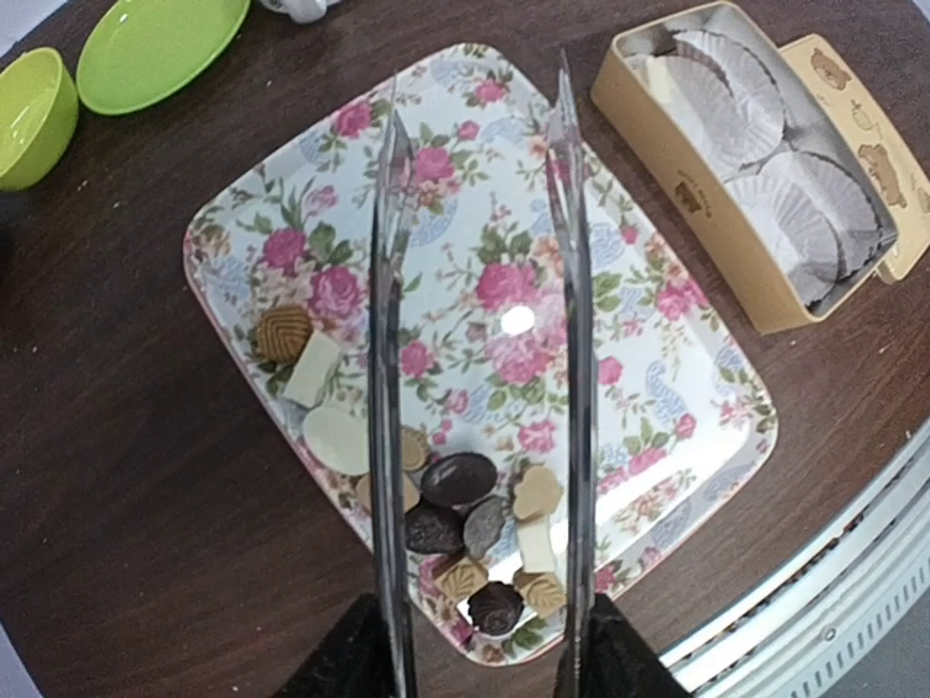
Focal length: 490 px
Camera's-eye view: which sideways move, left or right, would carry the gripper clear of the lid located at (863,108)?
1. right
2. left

2

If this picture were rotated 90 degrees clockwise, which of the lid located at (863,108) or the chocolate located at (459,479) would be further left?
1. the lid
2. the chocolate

2

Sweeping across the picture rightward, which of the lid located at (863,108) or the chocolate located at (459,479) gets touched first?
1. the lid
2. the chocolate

2

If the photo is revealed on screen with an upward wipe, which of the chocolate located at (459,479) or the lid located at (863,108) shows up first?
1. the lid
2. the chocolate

2

